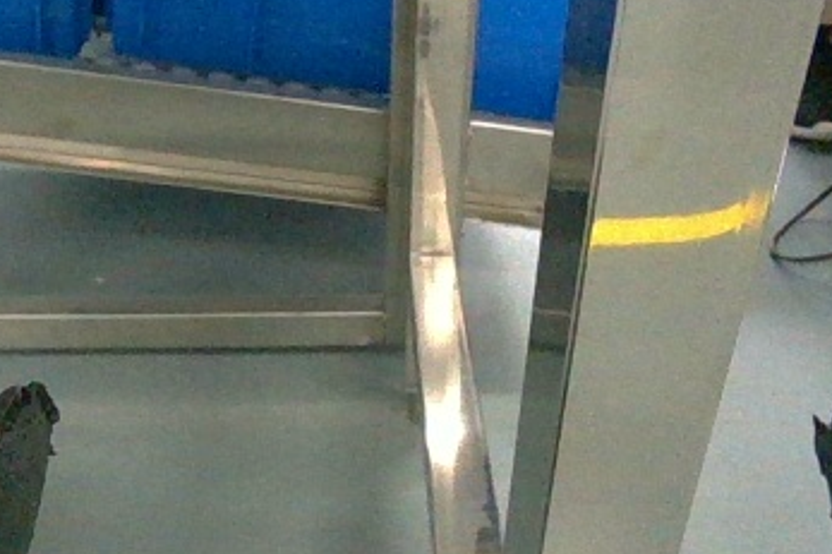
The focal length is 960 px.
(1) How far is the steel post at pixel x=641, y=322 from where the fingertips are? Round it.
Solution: 13cm
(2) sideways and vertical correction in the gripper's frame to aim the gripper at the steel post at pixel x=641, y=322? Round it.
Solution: right by 6cm / down by 6cm
